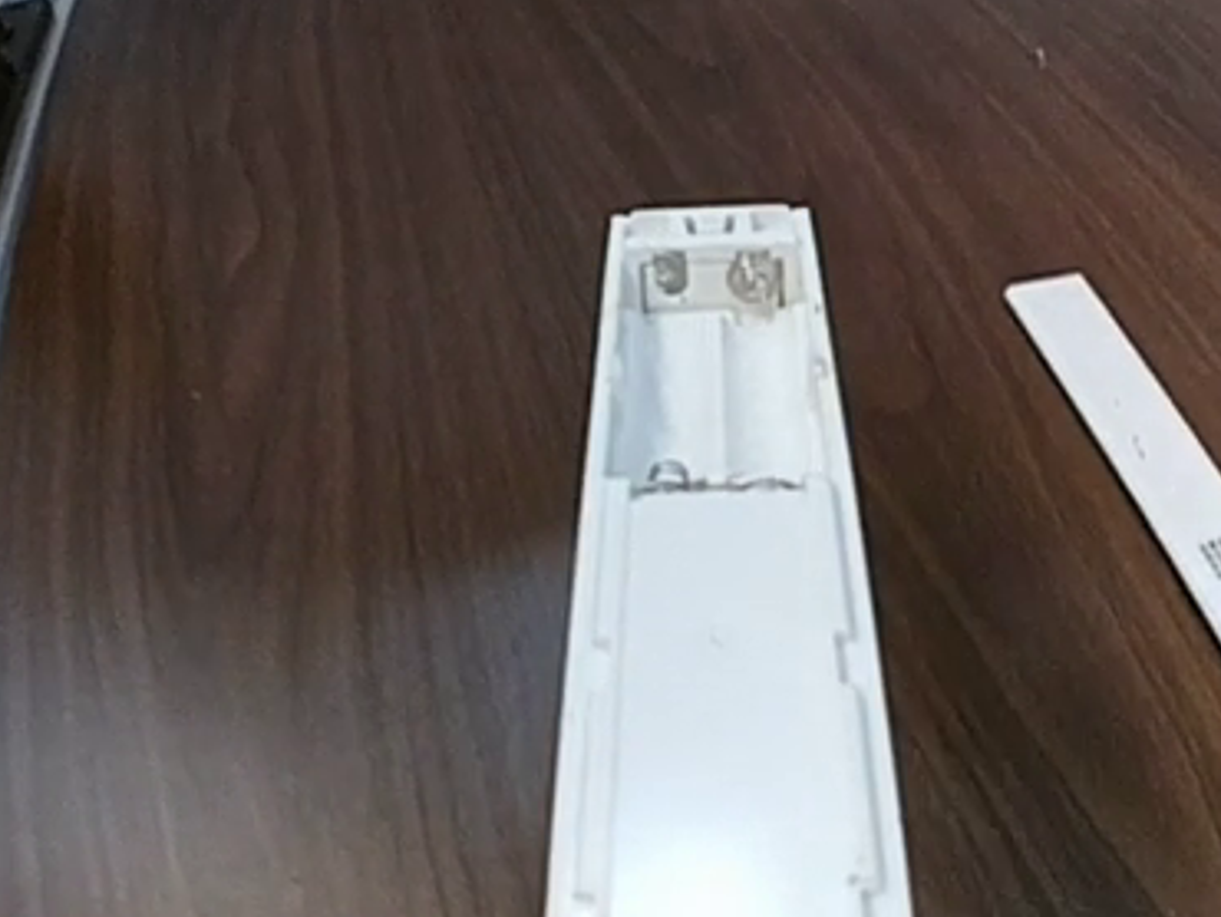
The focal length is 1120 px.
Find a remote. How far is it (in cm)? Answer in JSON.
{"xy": [724, 770], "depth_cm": 9.1}
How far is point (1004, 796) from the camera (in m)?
0.234
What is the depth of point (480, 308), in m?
0.329
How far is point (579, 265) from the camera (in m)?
0.342
